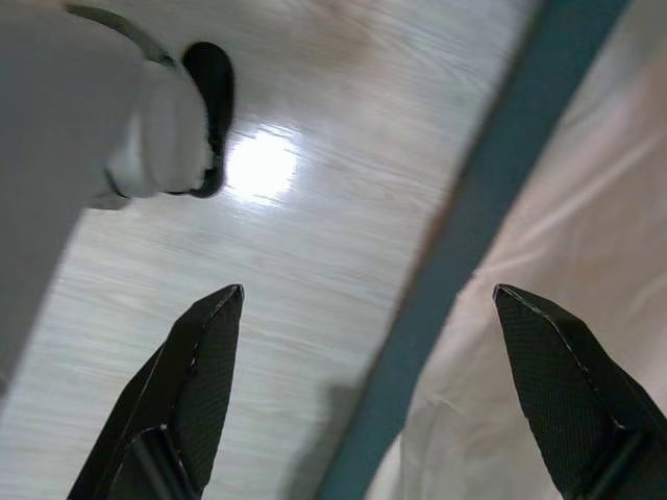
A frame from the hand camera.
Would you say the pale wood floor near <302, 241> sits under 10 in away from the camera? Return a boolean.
False
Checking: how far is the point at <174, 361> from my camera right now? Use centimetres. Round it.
It's roughly 8 cm from the lens.
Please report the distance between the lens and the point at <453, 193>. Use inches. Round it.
Maybe 24 in.
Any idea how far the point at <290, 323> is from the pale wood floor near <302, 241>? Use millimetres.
I'd say 136 mm.
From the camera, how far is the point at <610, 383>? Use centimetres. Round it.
The camera is 7 cm from the point at <610, 383>.
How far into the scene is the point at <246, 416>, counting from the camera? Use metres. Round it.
The camera is 0.69 m from the point at <246, 416>.
